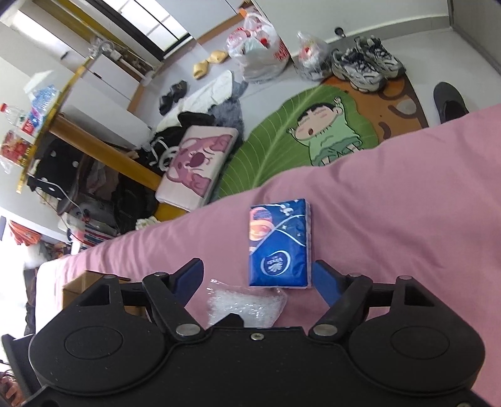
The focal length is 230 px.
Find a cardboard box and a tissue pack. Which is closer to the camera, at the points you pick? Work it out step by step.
Cardboard box: at (70, 294), depth ≈ 27.1 cm
Tissue pack: at (279, 228), depth ≈ 17.8 cm
Depths: 17.8 < 27.1
Closer: tissue pack
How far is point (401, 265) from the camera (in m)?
0.137
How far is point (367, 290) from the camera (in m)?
0.078
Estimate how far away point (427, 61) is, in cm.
60.1
